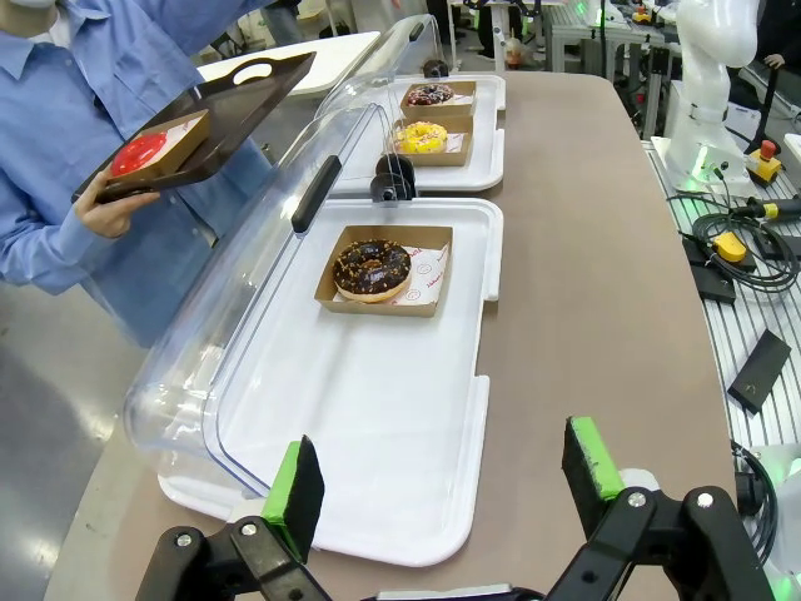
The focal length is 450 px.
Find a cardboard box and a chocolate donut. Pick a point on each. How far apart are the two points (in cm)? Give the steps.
Cardboard box: at (423, 237), depth ≈ 56.5 cm
Chocolate donut: at (373, 268), depth ≈ 52.5 cm
Gap in the image plane ≈ 7.4 cm
Depth gap = 56.5 - 52.5 = 4.0 cm
Distance = √(gap in the image plane² + depth gap²) = √(7.4² + 4.0²) = 8.4 cm
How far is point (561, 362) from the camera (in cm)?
44.0
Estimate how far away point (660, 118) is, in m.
2.206
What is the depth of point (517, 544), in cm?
32.9
